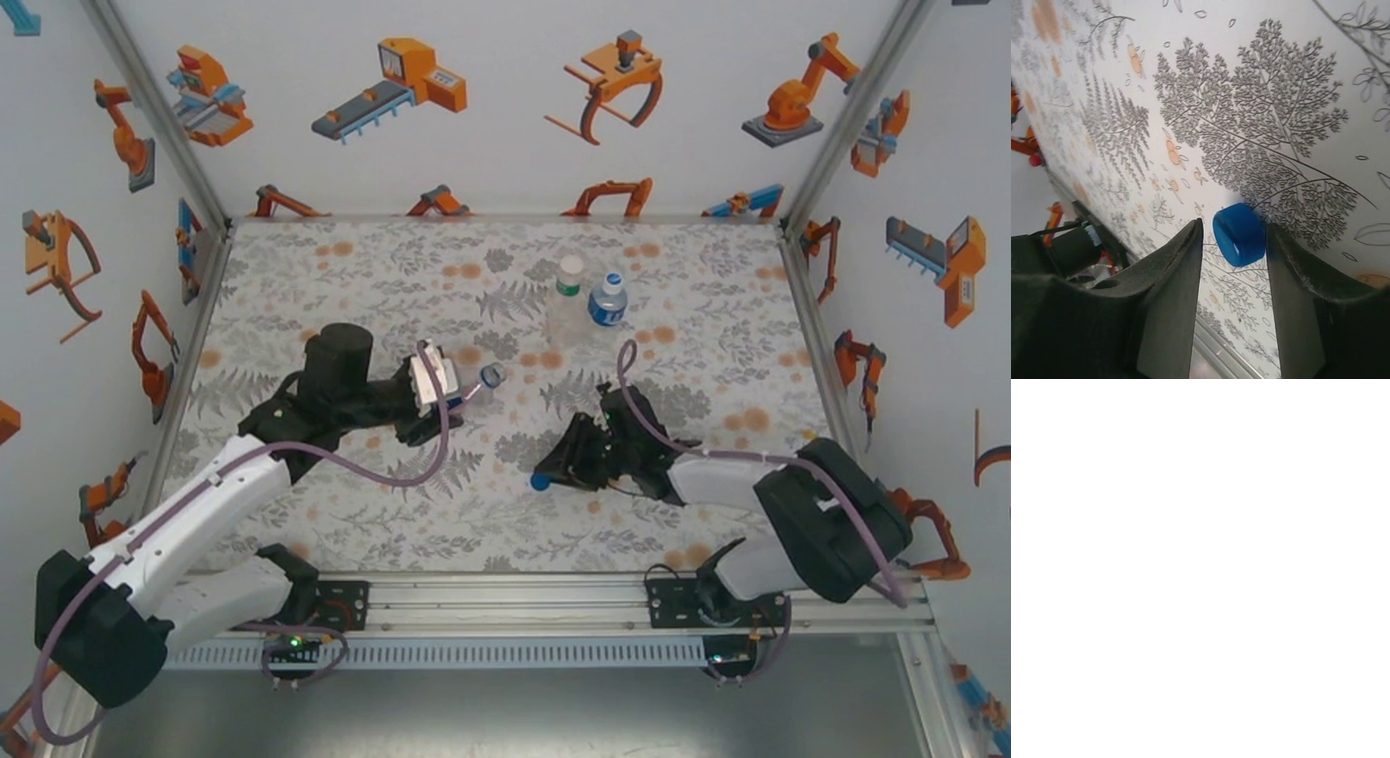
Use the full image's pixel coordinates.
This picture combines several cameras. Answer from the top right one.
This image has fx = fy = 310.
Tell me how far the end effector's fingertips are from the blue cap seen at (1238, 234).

0.5 cm

